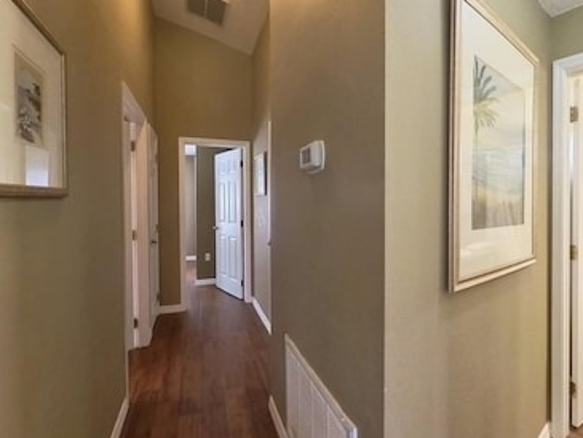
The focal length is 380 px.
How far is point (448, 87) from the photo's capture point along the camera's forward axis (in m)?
1.08

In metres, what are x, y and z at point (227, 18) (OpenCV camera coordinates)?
(-0.62, -2.09, 4.03)

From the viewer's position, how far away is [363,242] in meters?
1.09

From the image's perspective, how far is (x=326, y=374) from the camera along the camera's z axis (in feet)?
4.58

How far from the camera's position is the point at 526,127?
149 centimetres

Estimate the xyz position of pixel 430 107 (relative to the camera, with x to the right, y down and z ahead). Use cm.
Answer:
(41, -33, 105)

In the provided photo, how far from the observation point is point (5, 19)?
106 cm

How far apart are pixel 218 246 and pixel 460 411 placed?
4919 mm

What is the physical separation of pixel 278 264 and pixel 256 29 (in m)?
3.11

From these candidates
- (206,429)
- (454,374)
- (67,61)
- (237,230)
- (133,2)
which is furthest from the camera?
(237,230)

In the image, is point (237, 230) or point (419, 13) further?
point (237, 230)

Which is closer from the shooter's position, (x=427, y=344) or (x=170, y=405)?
(x=427, y=344)

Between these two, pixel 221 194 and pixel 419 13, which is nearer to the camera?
pixel 419 13

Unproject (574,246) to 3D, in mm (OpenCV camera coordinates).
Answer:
(1527, 152, 1819)

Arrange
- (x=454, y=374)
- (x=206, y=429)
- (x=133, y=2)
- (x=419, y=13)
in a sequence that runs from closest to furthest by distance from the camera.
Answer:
1. (x=419, y=13)
2. (x=454, y=374)
3. (x=206, y=429)
4. (x=133, y=2)

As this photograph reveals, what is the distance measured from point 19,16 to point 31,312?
81 centimetres

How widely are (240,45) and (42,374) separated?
416 cm

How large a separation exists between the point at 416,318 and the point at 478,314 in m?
0.39

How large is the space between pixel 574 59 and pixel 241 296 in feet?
14.2

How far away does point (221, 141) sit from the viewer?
4684mm

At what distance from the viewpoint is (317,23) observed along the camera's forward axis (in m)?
1.39

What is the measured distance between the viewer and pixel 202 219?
645 cm

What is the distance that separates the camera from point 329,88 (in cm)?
130
